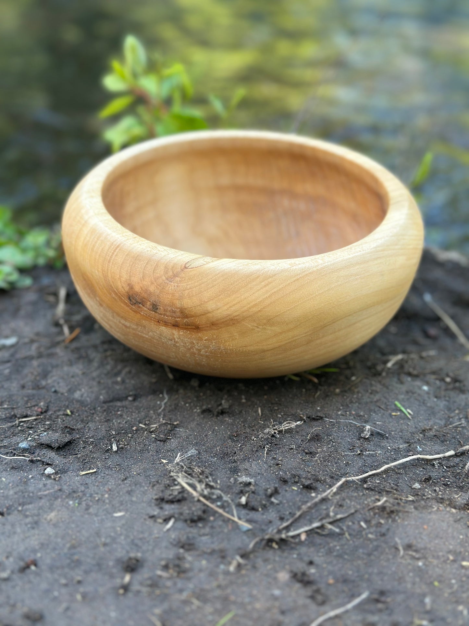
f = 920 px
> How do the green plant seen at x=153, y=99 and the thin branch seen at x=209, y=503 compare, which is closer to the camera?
It looks like the thin branch is nearer.
